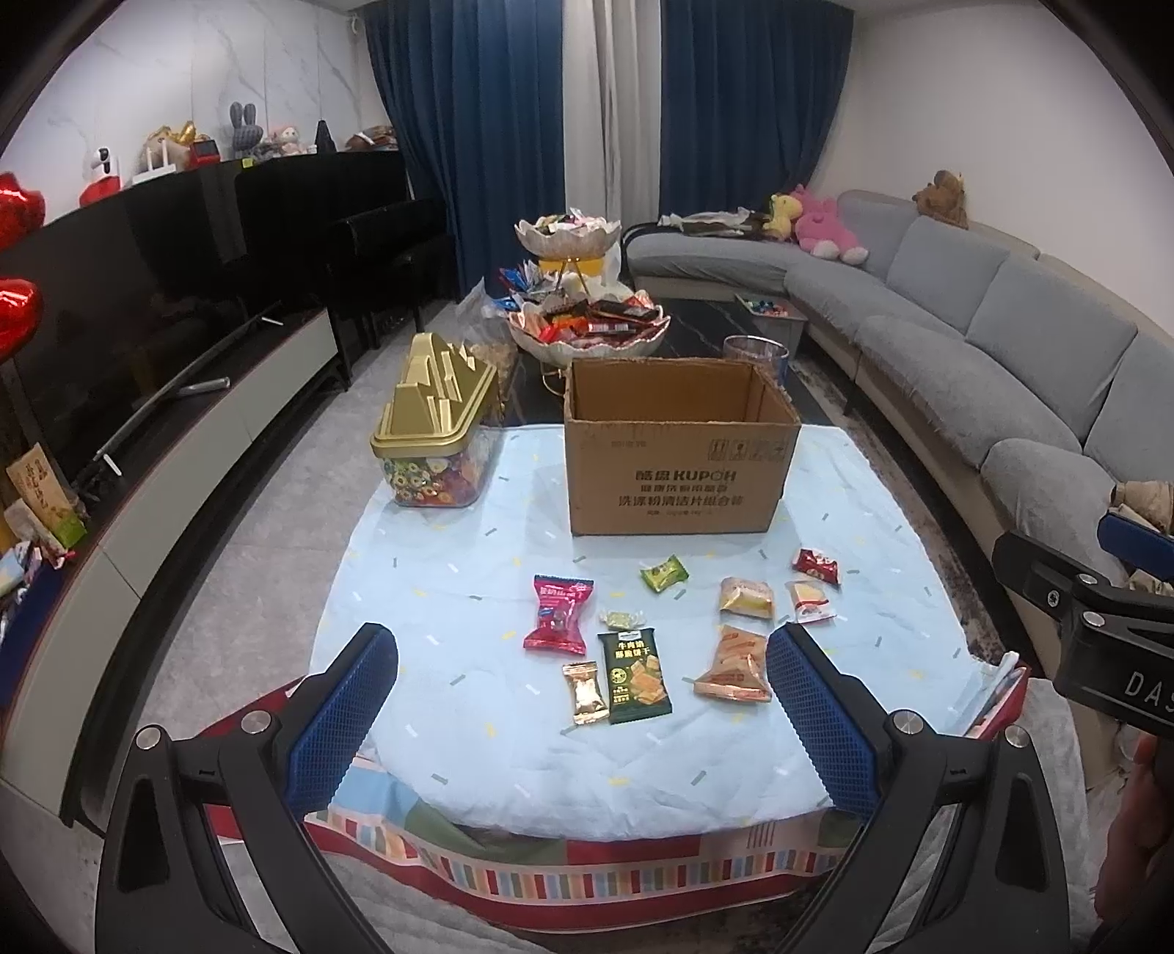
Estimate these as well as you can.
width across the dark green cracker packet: 47 mm
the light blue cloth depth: 344 mm
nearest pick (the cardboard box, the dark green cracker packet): the dark green cracker packet
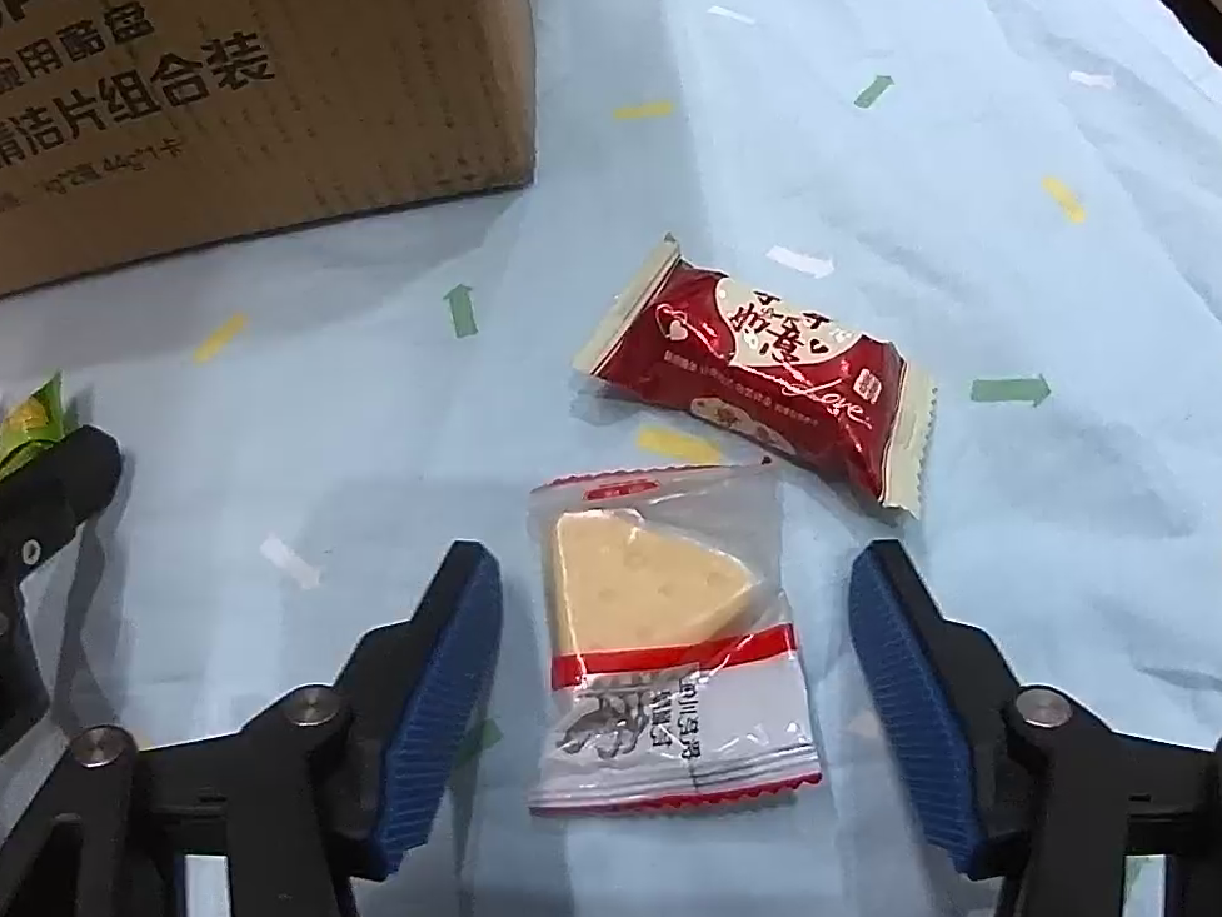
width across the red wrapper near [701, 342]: 24 mm
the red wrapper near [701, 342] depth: 130 mm
